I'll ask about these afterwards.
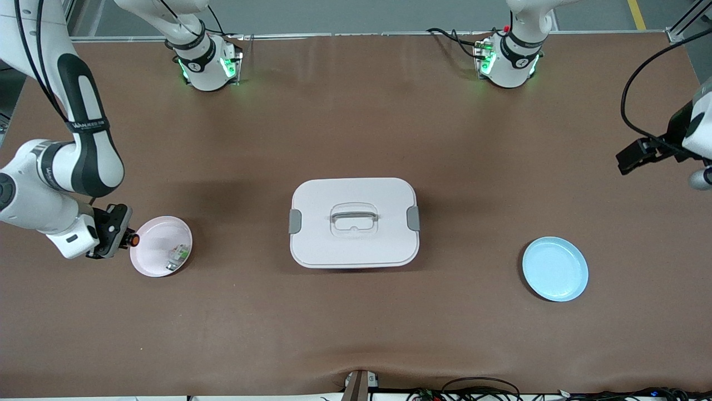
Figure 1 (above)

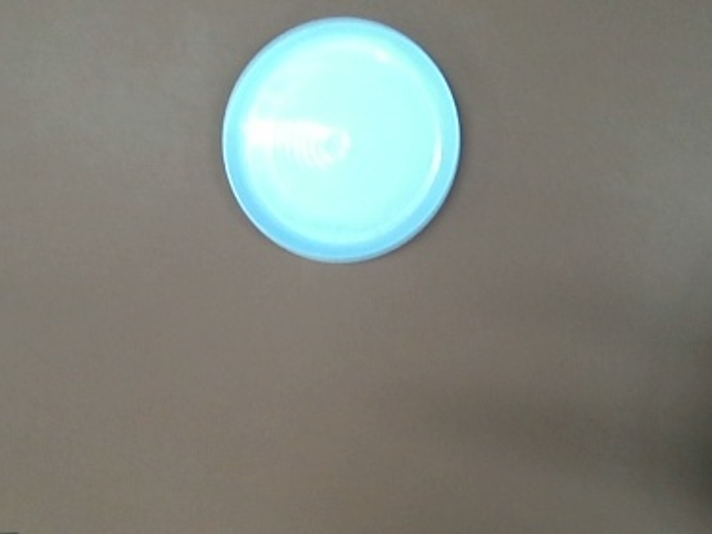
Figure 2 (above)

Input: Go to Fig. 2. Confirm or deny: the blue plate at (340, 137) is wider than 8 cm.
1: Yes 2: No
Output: 1
